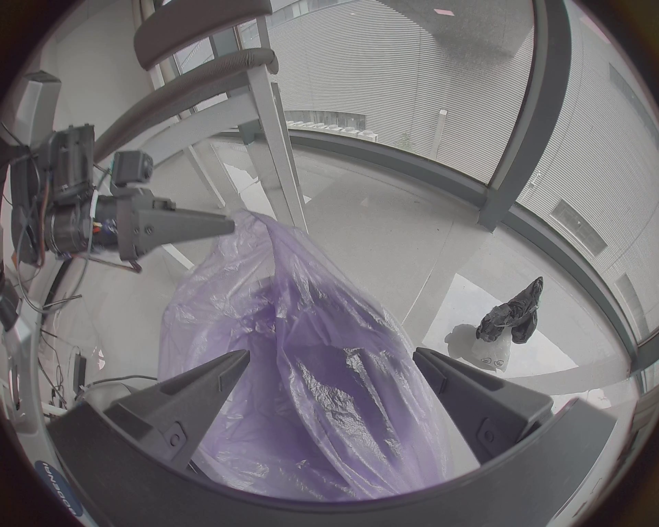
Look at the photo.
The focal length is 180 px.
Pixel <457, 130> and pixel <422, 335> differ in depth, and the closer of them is pixel <422, 335>.
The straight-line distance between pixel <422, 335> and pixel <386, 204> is 0.42 m.
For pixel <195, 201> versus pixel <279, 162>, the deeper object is pixel <195, 201>.
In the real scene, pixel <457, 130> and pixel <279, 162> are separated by 0.63 m, point to point.
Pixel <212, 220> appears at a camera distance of 0.11 m.
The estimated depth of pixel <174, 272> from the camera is 0.51 m.
